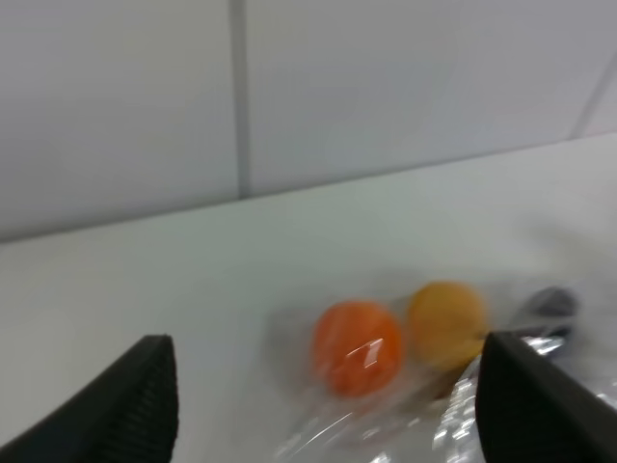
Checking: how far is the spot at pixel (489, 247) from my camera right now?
24.0 inches
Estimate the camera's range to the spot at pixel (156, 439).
4.3 inches
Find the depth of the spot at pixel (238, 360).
19.6 inches
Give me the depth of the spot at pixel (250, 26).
18.9 inches
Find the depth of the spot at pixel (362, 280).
22.5 inches
